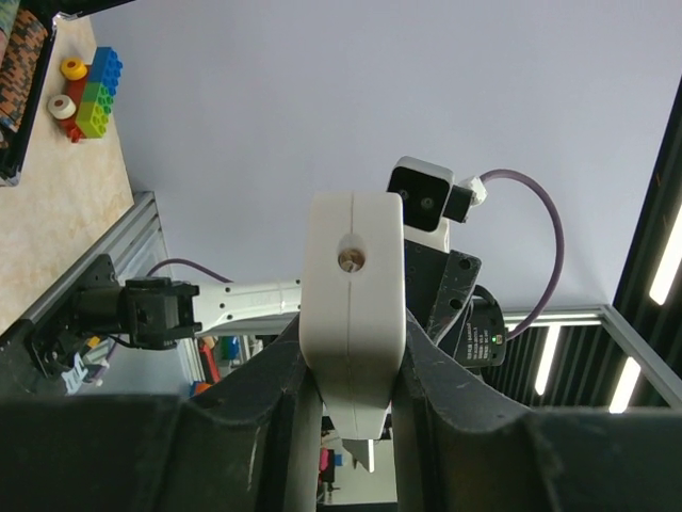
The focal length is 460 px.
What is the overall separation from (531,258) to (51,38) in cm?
86.7

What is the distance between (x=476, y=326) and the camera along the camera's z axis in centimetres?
36.0

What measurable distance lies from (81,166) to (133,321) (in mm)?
231

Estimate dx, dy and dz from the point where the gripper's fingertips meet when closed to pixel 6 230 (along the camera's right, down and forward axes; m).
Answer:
(-0.350, -0.045, 0.332)

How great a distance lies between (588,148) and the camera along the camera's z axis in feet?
2.70

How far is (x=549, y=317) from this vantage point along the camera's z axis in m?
0.99

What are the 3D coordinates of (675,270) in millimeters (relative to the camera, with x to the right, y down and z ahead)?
(1786, 77, 2382)

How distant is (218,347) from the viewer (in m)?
1.21

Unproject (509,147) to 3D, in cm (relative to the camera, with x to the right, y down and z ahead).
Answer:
(30.6, -19.5, 82.1)

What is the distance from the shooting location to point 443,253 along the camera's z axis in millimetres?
300

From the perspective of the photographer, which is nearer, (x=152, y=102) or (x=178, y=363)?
(x=152, y=102)

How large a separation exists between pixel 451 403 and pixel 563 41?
0.83 m

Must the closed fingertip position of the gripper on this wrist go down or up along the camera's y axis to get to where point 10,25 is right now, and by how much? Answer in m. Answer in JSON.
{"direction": "up", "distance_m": 0.231}

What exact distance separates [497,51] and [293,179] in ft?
1.33

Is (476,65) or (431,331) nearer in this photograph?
(431,331)

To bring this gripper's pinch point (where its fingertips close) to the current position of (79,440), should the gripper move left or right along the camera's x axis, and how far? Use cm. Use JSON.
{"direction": "left", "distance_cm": 2.3}

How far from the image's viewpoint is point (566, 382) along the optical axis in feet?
10.97

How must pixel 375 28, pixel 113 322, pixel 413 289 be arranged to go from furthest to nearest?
pixel 375 28
pixel 113 322
pixel 413 289

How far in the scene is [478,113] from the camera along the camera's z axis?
31.13 inches

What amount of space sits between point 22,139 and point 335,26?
472 millimetres

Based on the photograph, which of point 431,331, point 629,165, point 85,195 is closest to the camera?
point 431,331

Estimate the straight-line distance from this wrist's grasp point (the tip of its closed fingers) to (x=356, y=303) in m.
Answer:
0.07

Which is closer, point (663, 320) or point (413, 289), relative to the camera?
point (413, 289)

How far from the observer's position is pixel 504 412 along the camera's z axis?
0.258 feet

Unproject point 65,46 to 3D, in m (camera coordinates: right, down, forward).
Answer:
(-0.350, -0.267, 0.591)

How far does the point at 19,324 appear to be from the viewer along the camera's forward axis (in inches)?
19.57

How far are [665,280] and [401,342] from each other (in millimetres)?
2926
